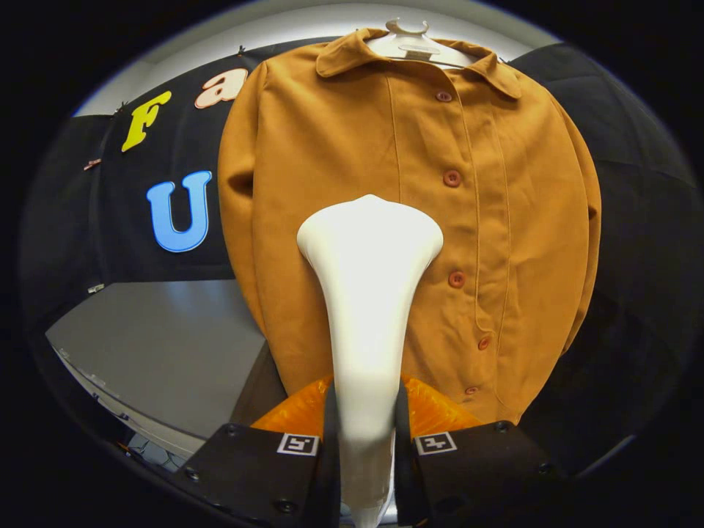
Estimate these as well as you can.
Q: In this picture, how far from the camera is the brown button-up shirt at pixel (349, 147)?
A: ~179 millimetres.
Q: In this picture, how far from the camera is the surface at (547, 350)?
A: ~202 millimetres.
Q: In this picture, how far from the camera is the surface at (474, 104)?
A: ~154 millimetres.
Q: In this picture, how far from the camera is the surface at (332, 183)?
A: ~187 millimetres.
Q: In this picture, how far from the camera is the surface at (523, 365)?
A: ~209 millimetres.
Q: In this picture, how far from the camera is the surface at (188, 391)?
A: ~128 millimetres.
